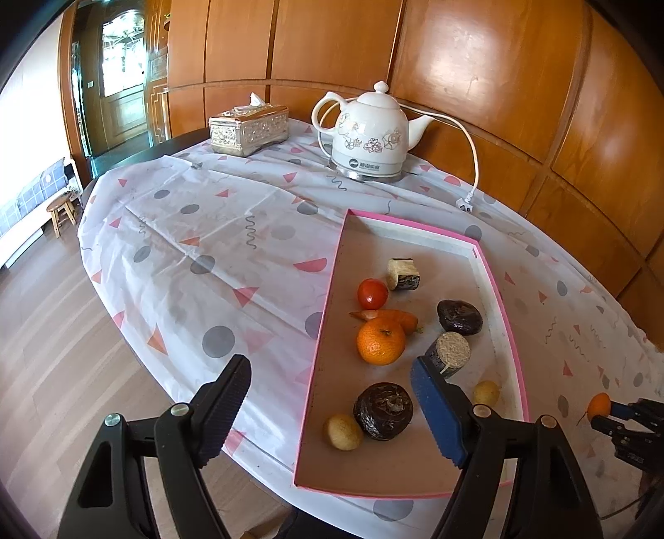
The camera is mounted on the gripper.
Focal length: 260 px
(1) Depth estimate for the surface at (507, 146), please. (Unit: inches)
Solution: 14.8 in.
(2) So how far away from us is the dark wrinkled fruit seen at (384, 411) in this picture? (Unit: inches)
Solution: 6.2 in.
(3) Report the point-to-point distance between the surface at (471, 421) and the dark wrinkled fruit seen at (384, 411). (Unit: inches)
Solution: 4.0 in.
(4) What distance is there between the surface at (222, 301) and the surface at (388, 488)? (Unit: inches)
Solution: 8.6 in.
(5) From where this photo was taken, how far away is the surface at (232, 143)? (Unit: inches)
Solution: 18.5 in.
(6) please estimate depth for the surface at (222, 301)
(Unit: inches)
Solution: 9.2 in.
(7) From where this photo was taken, how far away is the surface at (281, 305)? (Unit: inches)
Solution: 9.4 in.
(8) How much distance separates the camera from the surface at (259, 278)? (Unit: inches)
Solution: 10.2 in.
